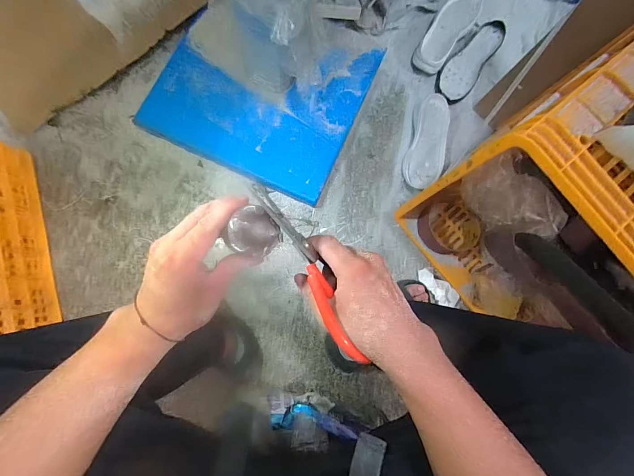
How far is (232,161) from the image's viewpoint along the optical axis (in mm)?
769

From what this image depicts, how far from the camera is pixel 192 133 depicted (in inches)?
30.13

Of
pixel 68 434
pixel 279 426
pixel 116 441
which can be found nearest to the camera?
pixel 68 434

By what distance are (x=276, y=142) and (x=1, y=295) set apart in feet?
2.09

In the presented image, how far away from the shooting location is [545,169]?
1.208 ft

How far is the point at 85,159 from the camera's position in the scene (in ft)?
2.54

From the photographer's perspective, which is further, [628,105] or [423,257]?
[423,257]

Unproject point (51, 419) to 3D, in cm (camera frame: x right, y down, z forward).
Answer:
(-19.6, 13.4, 22.7)

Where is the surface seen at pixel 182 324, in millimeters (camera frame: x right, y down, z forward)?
(-112, 72, 257)

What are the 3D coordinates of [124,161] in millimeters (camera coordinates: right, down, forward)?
(-492, -196, 785)

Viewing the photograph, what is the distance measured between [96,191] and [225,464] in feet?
2.31

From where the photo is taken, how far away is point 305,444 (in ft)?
1.73

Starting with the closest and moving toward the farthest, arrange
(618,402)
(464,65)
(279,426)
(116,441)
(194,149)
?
1. (618,402)
2. (116,441)
3. (279,426)
4. (194,149)
5. (464,65)

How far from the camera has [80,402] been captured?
0.768 feet

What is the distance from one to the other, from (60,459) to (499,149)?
21.15 inches

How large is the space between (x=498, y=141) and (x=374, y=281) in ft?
0.93

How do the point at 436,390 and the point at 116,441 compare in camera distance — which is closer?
the point at 436,390

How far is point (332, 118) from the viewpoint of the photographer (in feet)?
2.63

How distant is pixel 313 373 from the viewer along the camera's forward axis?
75.8cm

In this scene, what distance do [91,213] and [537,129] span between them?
913 millimetres

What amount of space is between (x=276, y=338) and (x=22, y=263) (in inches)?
23.94

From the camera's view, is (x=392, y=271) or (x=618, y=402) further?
(x=392, y=271)

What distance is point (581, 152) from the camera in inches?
14.53
